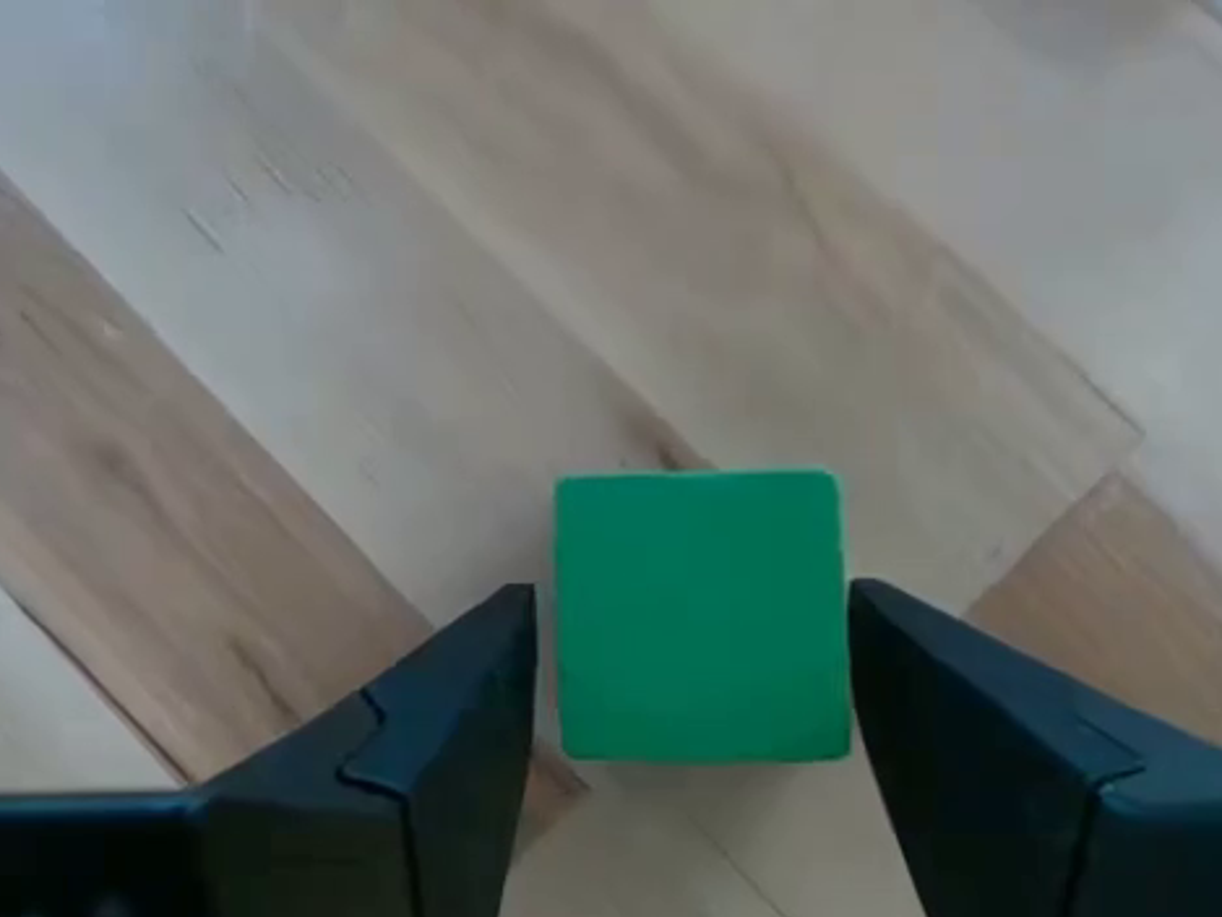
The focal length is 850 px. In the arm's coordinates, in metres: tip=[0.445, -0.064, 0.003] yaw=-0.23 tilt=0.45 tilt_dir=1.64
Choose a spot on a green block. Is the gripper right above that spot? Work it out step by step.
Green block: pixel (694, 550)
Where the gripper would land: (700, 614)
Gap right in the image ≈ 0.000 m
Gap up in the image ≈ 0.008 m
Image right, in the arm's axes = (cos(yaw), sin(yaw)) = (cos(-0.23), sin(-0.23)) = (0.974, -0.228)
Image up, in the arm's axes = (-sin(yaw), cos(yaw)) = (0.228, 0.974)
Move = gap right · image right + gap up · image up = 0.000 · (0.974, -0.228) + 0.008 · (0.228, 0.974) = (0.002, 0.008) m
Goal = tip + move = (0.445, -0.064) + (0.002, 0.008) = (0.447, -0.056) m
Distance to move = √(0.002² + 0.008²) = 0.008 m
Lined up (within 0.02 m)? 0.008 < 0.02, so yes
